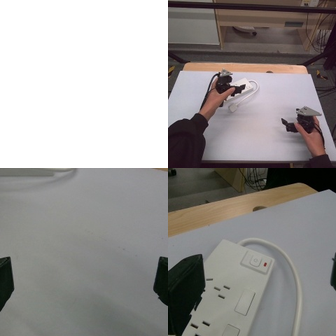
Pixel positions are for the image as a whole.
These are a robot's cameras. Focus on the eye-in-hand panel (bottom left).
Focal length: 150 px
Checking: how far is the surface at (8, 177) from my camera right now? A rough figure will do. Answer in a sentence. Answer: Relative to the camera, the surface at (8, 177) sits at a depth of 27 centimetres.
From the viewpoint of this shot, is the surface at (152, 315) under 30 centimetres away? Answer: Yep.
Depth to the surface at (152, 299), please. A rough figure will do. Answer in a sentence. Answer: The camera is separated from the surface at (152, 299) by 14 centimetres.
